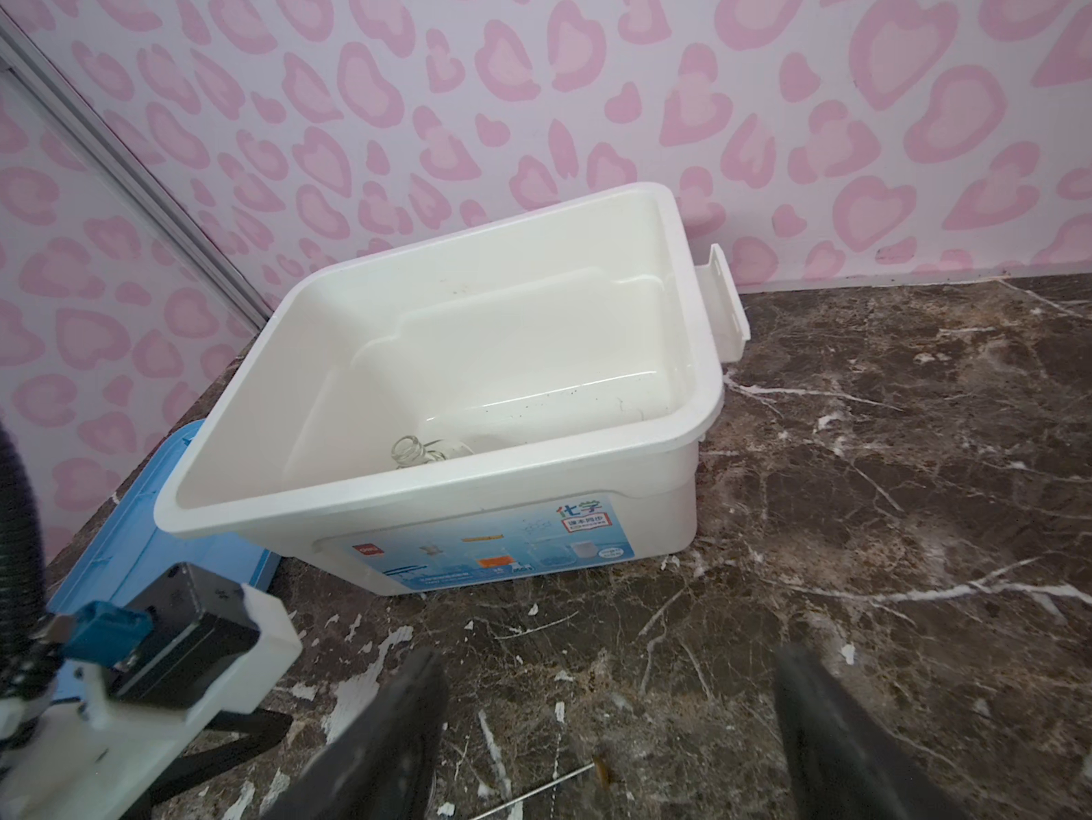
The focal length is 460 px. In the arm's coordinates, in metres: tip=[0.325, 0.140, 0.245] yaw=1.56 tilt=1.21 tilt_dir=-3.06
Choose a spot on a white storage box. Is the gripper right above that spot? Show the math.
White storage box: pixel (525, 338)
Where the gripper would land: (703, 785)
Offset right in the picture ≈ -0.113 m
Offset up in the picture ≈ 0.316 m
Picture right, in the arm's axes = (cos(yaw), sin(yaw)) = (cos(1.56), sin(1.56)) = (0.011, 1.000)
Picture up, in the arm's axes = (-sin(yaw), cos(yaw)) = (-1.000, 0.011)
Move = offset right · picture right + offset up · picture up = -0.113 · (0.011, 1.000) + 0.316 · (-1.000, 0.011) = (-0.317, -0.110) m
New position = tip + move = (0.325, 0.140) + (-0.317, -0.110) = (0.008, 0.030) m
Distance to move = √((-0.317)² + (-0.110)²) = 0.336 m
Lined up (within 0.02 m)? 0.336 ≥ 0.02, so no
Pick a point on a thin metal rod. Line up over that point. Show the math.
Thin metal rod: pixel (576, 773)
Where the gripper would land: (703, 785)
Offset right in the picture ≈ -0.076 m
Offset up in the picture ≈ 0.008 m
Picture right, in the arm's axes = (cos(yaw), sin(yaw)) = (cos(1.56), sin(1.56)) = (0.011, 1.000)
Picture up, in the arm's axes = (-sin(yaw), cos(yaw)) = (-1.000, 0.011)
Move = offset right · picture right + offset up · picture up = -0.076 · (0.011, 1.000) + 0.008 · (-1.000, 0.011) = (-0.009, -0.076) m
New position = tip + move = (0.325, 0.140) + (-0.009, -0.076) = (0.316, 0.064) m
Distance to move = √((-0.009)² + (-0.076)²) = 0.077 m
Already lined up (within 0.02 m)? 0.077 ≥ 0.02, so no
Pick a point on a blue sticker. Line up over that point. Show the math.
Blue sticker: pixel (557, 535)
Where the gripper would land: (703, 785)
Offset right in the picture ≈ -0.071 m
Offset up in the picture ≈ 0.121 m
Picture right, in the arm's axes = (cos(yaw), sin(yaw)) = (cos(1.56), sin(1.56)) = (0.011, 1.000)
Picture up, in the arm's axes = (-sin(yaw), cos(yaw)) = (-1.000, 0.011)
Move = offset right · picture right + offset up · picture up = -0.071 · (0.011, 1.000) + 0.121 · (-1.000, 0.011) = (-0.122, -0.070) m
New position = tip + move = (0.325, 0.140) + (-0.122, -0.070) = (0.203, 0.070) m
Distance to move = √((-0.122)² + (-0.070)²) = 0.141 m
Already lined up (within 0.02 m)? 0.141 ≥ 0.02, so no
